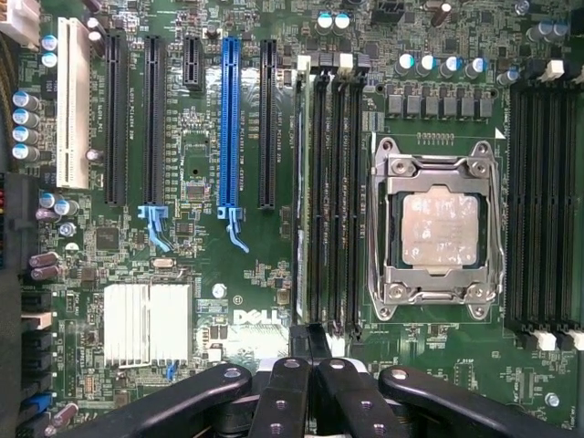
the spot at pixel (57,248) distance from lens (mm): 195
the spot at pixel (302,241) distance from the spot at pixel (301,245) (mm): 3
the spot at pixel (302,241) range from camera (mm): 195
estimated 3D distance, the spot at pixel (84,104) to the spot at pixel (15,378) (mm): 140
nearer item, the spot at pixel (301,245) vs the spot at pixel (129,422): spot at pixel (129,422)
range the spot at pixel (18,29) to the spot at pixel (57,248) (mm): 112
